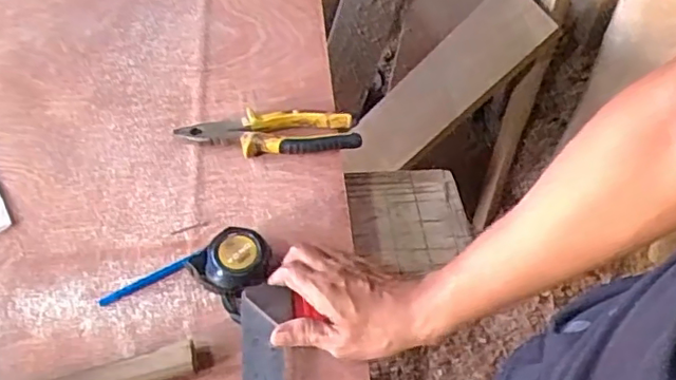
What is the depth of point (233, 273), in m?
0.552
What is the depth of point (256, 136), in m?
0.674
